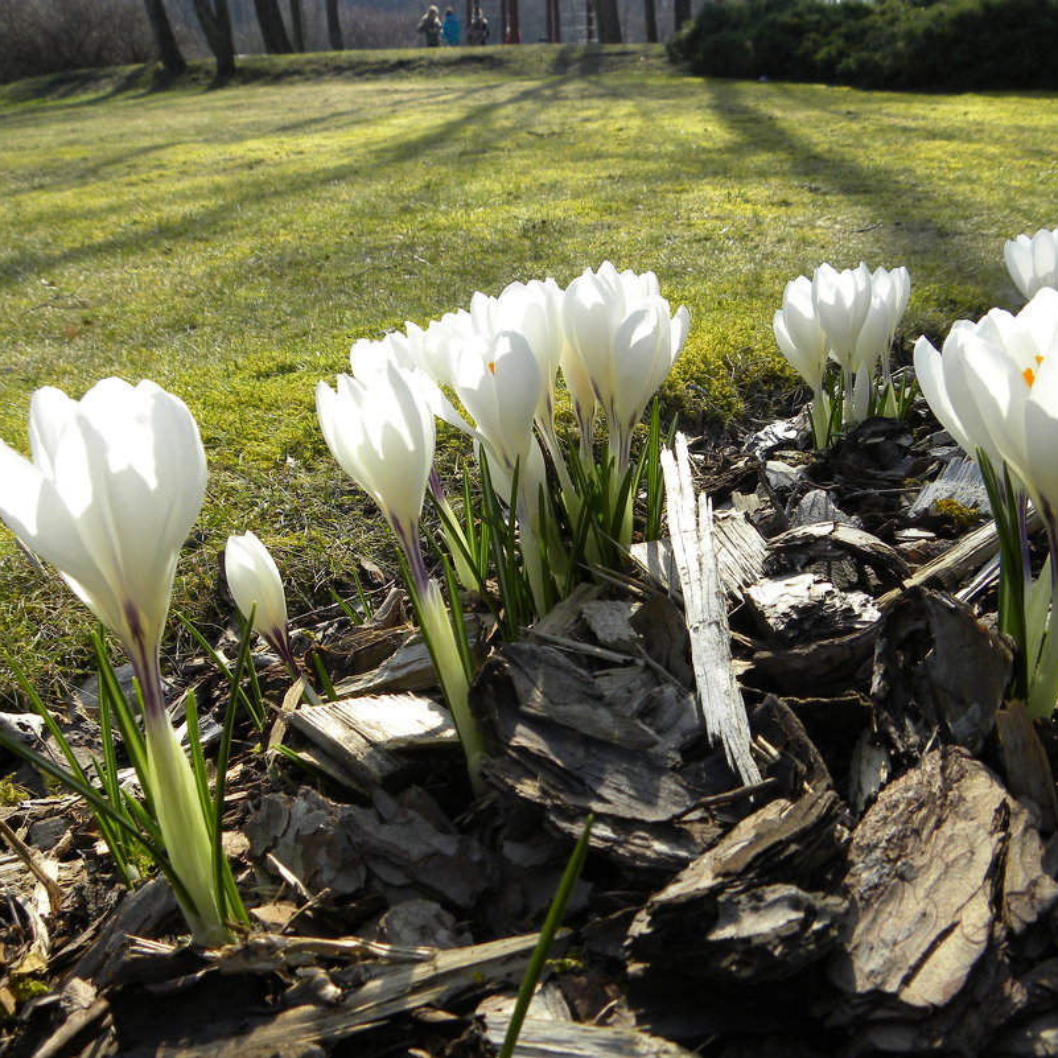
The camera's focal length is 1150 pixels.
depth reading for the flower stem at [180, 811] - 22 centimeters
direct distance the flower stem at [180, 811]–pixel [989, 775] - 16 centimeters
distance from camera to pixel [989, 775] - 24 centimeters
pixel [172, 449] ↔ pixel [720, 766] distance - 13 centimeters
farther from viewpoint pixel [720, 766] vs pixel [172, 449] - pixel [720, 766]
